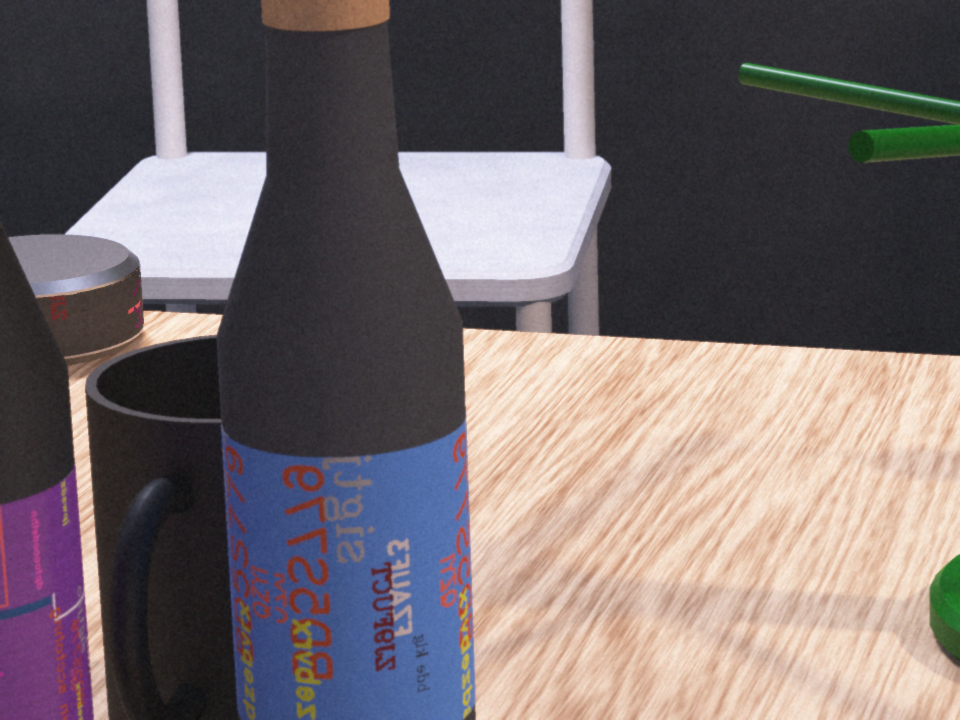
- Is the point at 749,448 or is the point at 57,366 the farther one from the camera?
= point at 749,448
- Please give distance of the point at 749,448 from the point at 57,366. (in cm)
= 41.8
- which is deeper the point at 942,127 or the point at 78,355
= point at 78,355
- Which one is closer to the lens, the point at 66,170 or the point at 49,463, in this image?
= point at 49,463
- Could you tell me how far apart the point at 942,127 and the point at 78,355 really are, in cm?
= 50.4
- what depth is the point at 104,302 at
(in cm)
= 118.9
